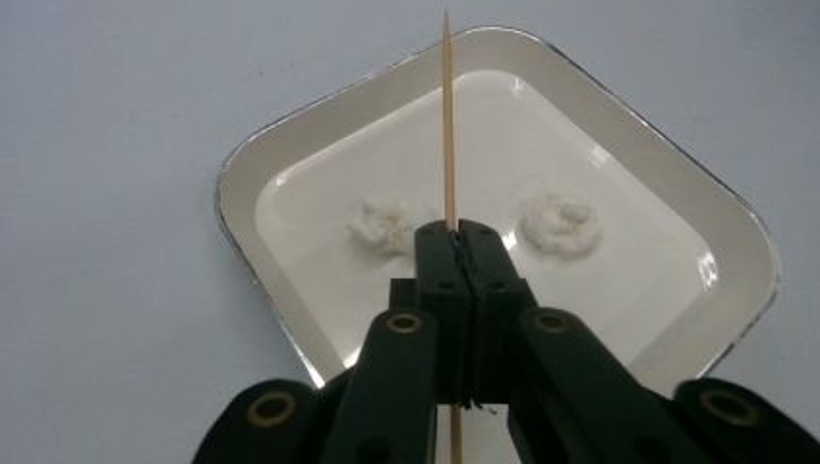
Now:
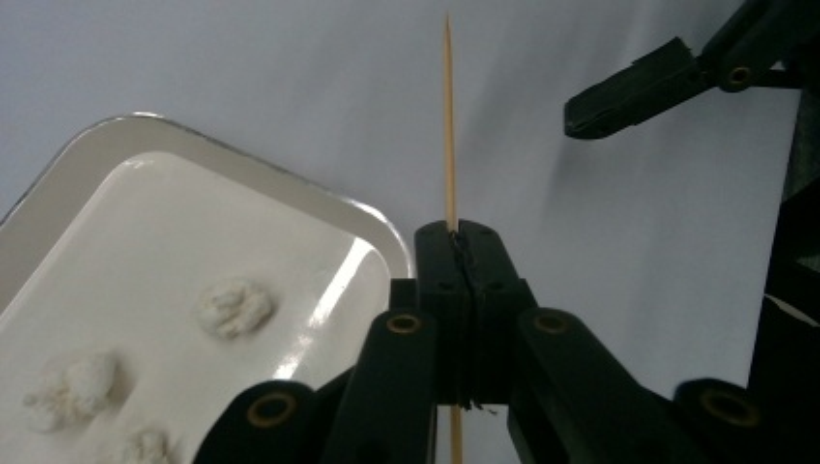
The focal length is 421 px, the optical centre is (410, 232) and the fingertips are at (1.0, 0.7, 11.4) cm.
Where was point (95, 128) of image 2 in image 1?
[479, 29]
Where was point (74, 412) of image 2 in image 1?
[394, 241]
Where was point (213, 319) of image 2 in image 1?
[552, 224]
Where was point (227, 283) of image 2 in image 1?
[575, 198]
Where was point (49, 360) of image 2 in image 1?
[385, 190]
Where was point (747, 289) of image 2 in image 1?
out of view
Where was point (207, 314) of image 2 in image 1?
[549, 216]
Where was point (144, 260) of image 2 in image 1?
[478, 151]
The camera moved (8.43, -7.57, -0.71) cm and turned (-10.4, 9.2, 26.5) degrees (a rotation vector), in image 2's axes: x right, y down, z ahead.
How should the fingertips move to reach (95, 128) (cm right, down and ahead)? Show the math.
In image 1: (479, 29)
Lens distortion: small
Corrected for the turn = (479, 29) rotated by (10.4, -9.2, -26.5) degrees = (289, -69)
Parallax in y = -69 - 128 = -197 px
Pixels from centre = -69 - 232 = -301 px
Depth = (focal length × move down - pixels from centre × move ahead) / parallax = (421 × (-7.57) - (-301) × (-0.71)) / (-197) = (-3186.97 - 213.71) / (-197) = -3400.68 / (-197) = 17.3 cm
Right of the camera ≈ -13.1 cm
Down from the camera ≈ -4.3 cm
From the fingertips = (right, down, depth) - fingertips = (-13.1, -4.3, 17.3) - (1.0, 0.7, 11.4) = (-14.1, -5.0, 5.9) cm
Between the fingers? no
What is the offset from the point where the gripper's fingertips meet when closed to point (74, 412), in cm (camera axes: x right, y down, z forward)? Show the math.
In image 1: (394, 241)
Lens distortion: small
Corrected for the turn = (394, 241) rotated by (10.4, -9.2, -26.5) degrees = (315, 188)
Parallax in x = 315 - 74 = 241 px
Pixels from centre = 315 - 410 = -95 px
Depth = (focal length × move right - pixels from centre × move ahead) / parallax = (421 × 8.43 - (-95) × (-0.71)) / 241 = (3549.03 - 67.45) / 241 = 3481.58 / 241 = 14.4 cm
Right of the camera = (x - centre x) × depth / focal length = (74 - 410) × 14.4 / 421 = -11.5 cm
Down from the camera = (y - centre y) × depth / focal length = (412 - 232) × 14.4 / 421 = 6.2 cm
From the fingertips = (right, down, depth) - fingertips = (-11.5, 6.2, 14.4) - (1.0, 0.7, 11.4) = (-12.5, 5.5, 3.0) cm
Between the fingers? no
